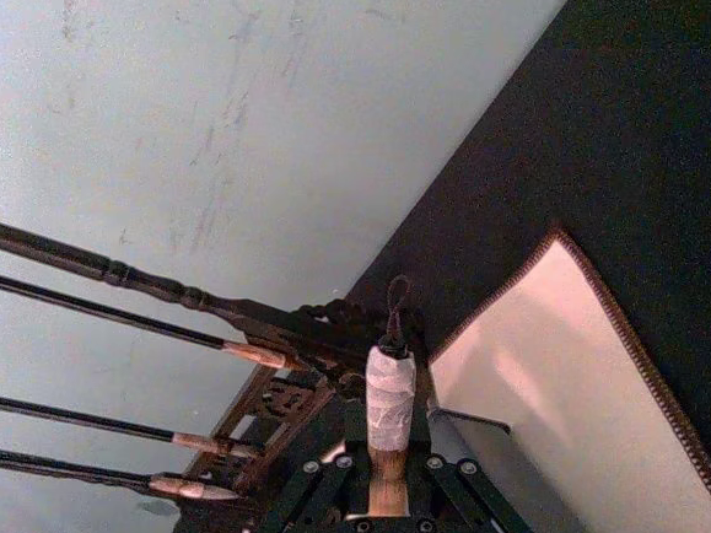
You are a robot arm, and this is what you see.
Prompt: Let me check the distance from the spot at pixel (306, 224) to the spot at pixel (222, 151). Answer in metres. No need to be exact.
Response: The estimated distance from the spot at pixel (222, 151) to the spot at pixel (306, 224) is 0.10 metres.

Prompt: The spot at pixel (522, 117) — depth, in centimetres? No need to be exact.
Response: Relative to the camera, the spot at pixel (522, 117) sits at a depth of 32 centimetres.

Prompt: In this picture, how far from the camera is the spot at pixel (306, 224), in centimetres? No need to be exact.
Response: The spot at pixel (306, 224) lies at roughly 44 centimetres from the camera.

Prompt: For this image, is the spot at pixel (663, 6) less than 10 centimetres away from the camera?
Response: no

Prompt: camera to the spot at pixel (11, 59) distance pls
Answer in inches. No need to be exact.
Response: The z-distance from the camera to the spot at pixel (11, 59) is 13 inches.

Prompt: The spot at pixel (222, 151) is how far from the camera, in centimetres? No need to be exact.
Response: The spot at pixel (222, 151) has a depth from the camera of 39 centimetres.

